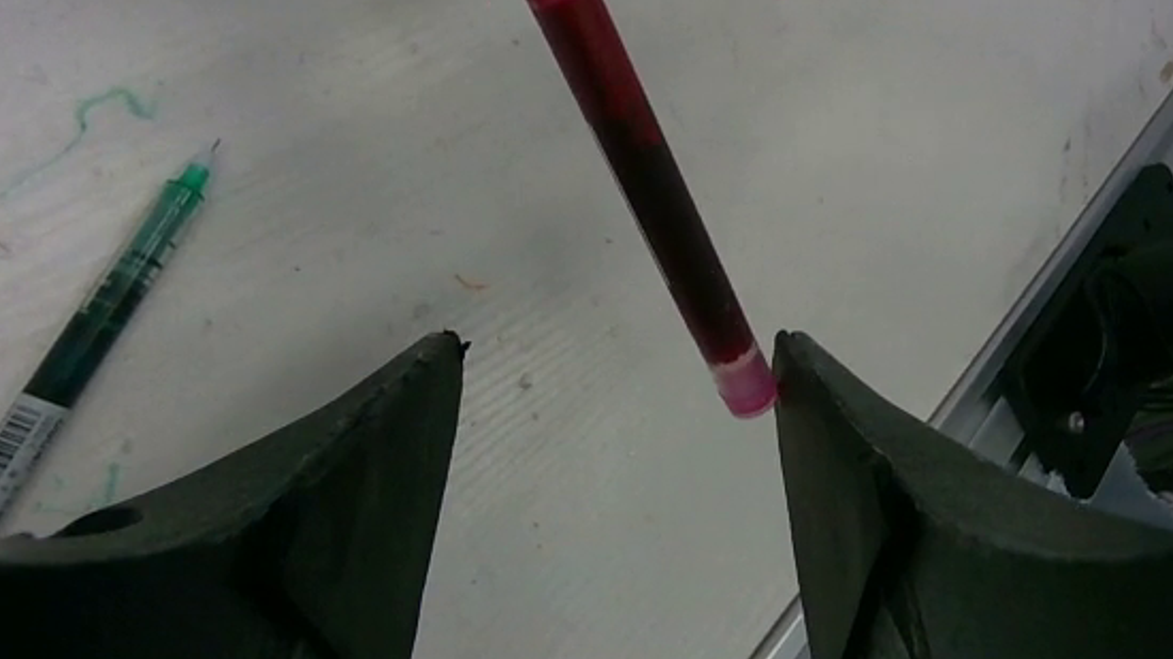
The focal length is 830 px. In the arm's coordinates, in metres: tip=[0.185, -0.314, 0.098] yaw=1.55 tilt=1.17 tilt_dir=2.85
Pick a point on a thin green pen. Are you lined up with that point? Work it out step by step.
Thin green pen: at (107, 301)
Where the gripper would land if lowered straight down: (628, 348)
Offset right in the picture ≈ -0.080 m
Offset up in the picture ≈ 0.012 m
Picture right, in the arm's axes = (cos(yaw), sin(yaw)) = (cos(1.55), sin(1.55)) = (0.021, 1.000)
Picture up, in the arm's axes = (-sin(yaw), cos(yaw)) = (-1.000, 0.021)
Move = offset right · picture right + offset up · picture up = -0.080 · (0.021, 1.000) + 0.012 · (-1.000, 0.021) = (-0.014, -0.080) m
New position = tip + move = (0.185, -0.314) + (-0.014, -0.080) = (0.171, -0.394) m
Length of the move = √((-0.014)² + (-0.080)²) = 0.081 m
Lined up (within 0.02 m)? 0.081 ≥ 0.02, so no
